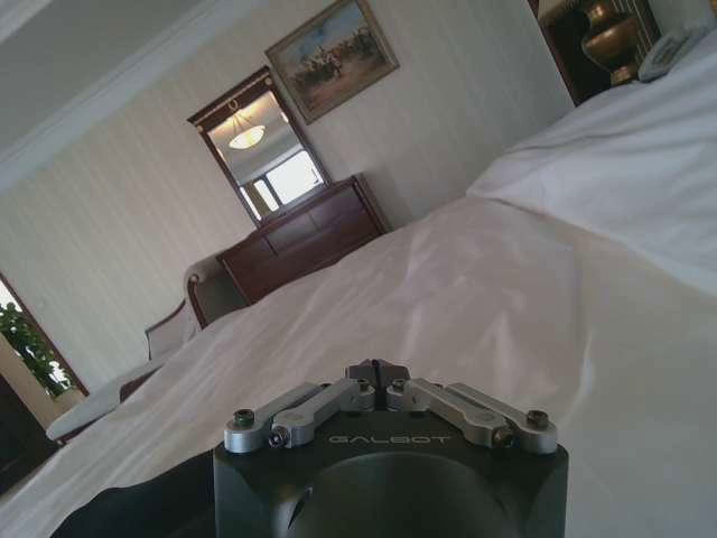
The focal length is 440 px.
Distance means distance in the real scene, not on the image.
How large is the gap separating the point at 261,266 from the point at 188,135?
4.080 feet

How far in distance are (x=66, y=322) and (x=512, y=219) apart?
4.284 meters

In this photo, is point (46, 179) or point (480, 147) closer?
point (480, 147)

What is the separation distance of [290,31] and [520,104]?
5.690 ft

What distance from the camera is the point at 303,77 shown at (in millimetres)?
3223

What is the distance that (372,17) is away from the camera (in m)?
3.082

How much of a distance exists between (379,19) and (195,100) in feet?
4.900

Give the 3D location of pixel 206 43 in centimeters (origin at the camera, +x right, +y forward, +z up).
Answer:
(-109.2, 324.4, 171.0)

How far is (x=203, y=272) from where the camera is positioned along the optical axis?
2958 millimetres

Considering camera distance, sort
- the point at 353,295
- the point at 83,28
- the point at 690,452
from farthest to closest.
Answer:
the point at 83,28 → the point at 353,295 → the point at 690,452

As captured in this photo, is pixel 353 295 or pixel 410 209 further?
pixel 410 209

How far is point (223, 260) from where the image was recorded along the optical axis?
315.0 centimetres

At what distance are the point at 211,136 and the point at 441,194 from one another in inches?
71.96

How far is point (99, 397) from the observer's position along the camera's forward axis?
11.286 feet

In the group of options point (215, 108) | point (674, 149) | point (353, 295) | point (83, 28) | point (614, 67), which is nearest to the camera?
point (674, 149)

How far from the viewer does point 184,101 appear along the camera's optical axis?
336.2cm

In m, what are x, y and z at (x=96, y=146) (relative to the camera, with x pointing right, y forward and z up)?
(-2.070, 3.516, 1.022)

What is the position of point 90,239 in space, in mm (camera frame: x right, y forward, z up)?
(-2241, 3713, 285)

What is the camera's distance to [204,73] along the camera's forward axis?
129.86 inches

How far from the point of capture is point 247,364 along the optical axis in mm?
814

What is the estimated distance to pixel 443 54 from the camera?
309.1 centimetres

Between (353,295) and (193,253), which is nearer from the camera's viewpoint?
(353,295)

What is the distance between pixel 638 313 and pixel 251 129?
3.339m
